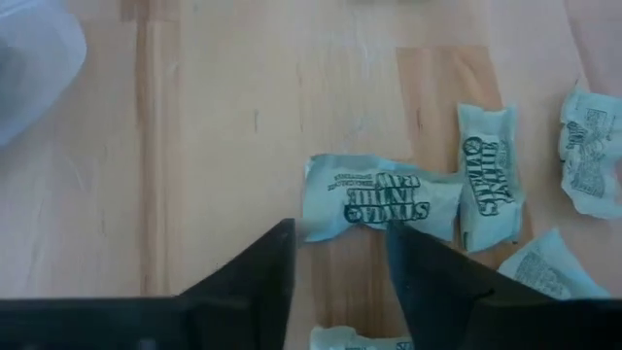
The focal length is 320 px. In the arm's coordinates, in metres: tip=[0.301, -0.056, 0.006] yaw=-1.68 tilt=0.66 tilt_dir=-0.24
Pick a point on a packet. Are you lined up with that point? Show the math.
Packet: pixel (383, 198)
Going straight down, the gripper lands at: (342, 233)
Offset right in the picture ≈ 0.014 m
Offset up in the picture ≈ 0.012 m
Picture right, in the arm's axes = (cos(yaw), sin(yaw)) = (cos(-1.68), sin(-1.68)) = (-0.109, -0.994)
Picture up, in the arm's axes = (-sin(yaw), cos(yaw)) = (0.994, -0.109)
Move = offset right · picture right + offset up · picture up = 0.014 · (-0.109, -0.994) + 0.012 · (0.994, -0.109) = (0.010, -0.015) m
New position = tip + move = (0.301, -0.056) + (0.010, -0.015) = (0.311, -0.071) m
Distance to move = √(0.010² + (-0.015)²) = 0.018 m
Lined up (within 0.02 m)? 0.018 < 0.02, so yes
